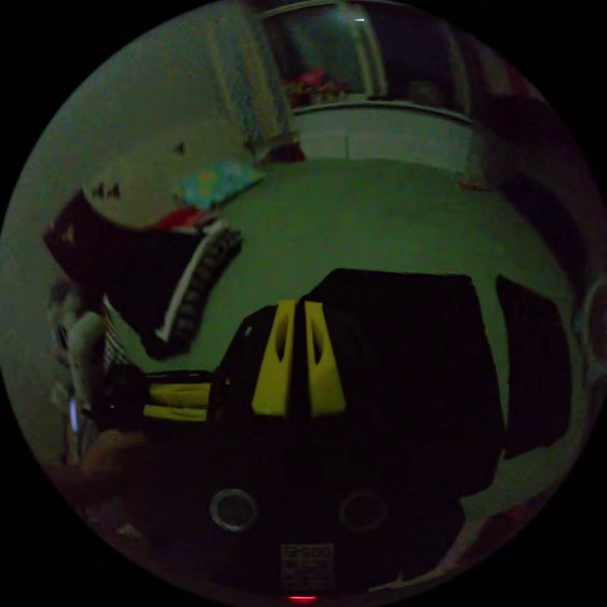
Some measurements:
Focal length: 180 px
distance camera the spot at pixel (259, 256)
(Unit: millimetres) 586mm
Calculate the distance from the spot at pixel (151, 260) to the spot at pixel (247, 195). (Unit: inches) 34.3in
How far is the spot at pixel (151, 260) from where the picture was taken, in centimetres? 43.0cm
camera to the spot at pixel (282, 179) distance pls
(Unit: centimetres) 109.0cm
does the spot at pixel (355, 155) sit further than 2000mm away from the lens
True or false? false
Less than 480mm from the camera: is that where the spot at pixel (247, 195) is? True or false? false
